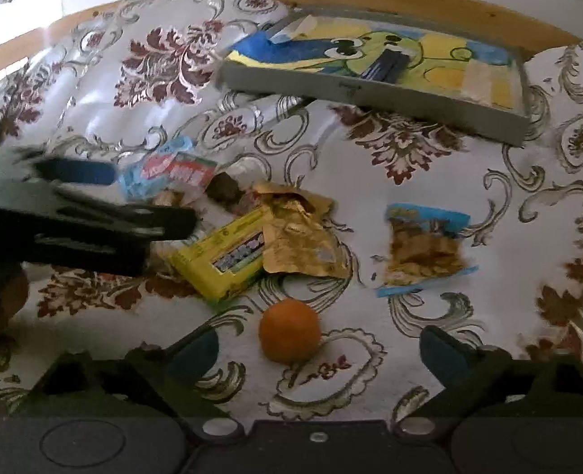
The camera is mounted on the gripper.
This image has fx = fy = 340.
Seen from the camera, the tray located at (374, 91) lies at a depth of 11.9 in.
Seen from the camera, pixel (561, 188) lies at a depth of 8.5 in.
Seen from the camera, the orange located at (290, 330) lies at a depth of 7.1 in.
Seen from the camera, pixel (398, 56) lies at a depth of 14.8 in.
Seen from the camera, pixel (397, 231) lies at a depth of 10.2 in.
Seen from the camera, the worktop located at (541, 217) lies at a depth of 8.5 in.
